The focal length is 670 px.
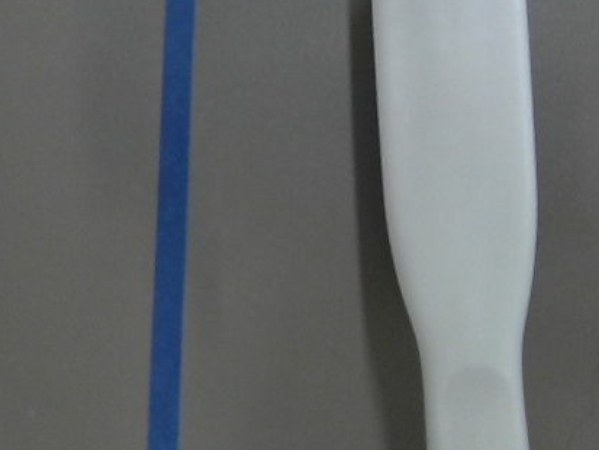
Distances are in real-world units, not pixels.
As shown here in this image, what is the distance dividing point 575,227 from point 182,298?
13.0 cm

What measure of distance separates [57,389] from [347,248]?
0.105 metres

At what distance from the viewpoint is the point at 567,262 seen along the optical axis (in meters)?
0.211

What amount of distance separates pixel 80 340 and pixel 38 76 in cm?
9.0

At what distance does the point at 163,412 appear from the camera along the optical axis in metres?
0.225

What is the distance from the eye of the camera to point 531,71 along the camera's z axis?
214 mm

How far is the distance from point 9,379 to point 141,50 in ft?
0.383

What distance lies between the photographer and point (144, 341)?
226mm

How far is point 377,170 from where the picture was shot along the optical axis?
21.9 cm

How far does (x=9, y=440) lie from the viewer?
0.230 meters

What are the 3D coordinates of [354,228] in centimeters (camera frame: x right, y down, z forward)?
(1.8, 0.1, 21.9)

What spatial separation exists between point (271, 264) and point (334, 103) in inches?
2.24

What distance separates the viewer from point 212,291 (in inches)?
8.82

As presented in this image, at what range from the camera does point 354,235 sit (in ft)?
0.719

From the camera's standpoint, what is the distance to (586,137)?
0.693 ft

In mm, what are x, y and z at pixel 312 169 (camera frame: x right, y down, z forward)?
(4, -18, 221)

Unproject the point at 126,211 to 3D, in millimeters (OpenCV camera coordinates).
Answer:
(-57, -5, 227)

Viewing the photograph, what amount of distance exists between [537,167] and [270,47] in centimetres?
9.7
